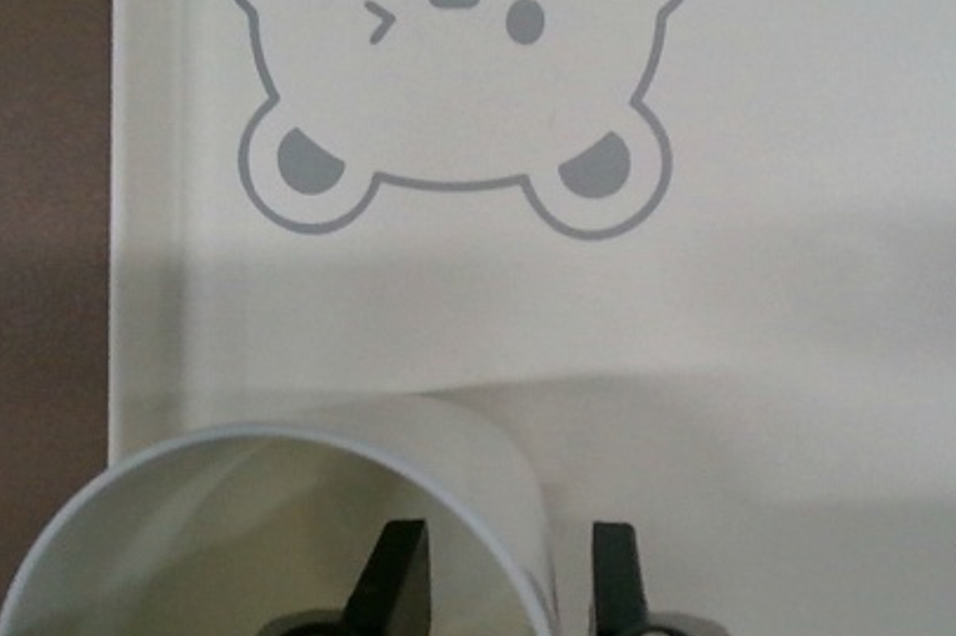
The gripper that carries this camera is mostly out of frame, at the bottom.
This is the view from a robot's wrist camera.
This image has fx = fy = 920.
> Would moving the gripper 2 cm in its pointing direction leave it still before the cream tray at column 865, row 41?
Yes
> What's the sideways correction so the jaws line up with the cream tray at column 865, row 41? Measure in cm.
right: 7.3
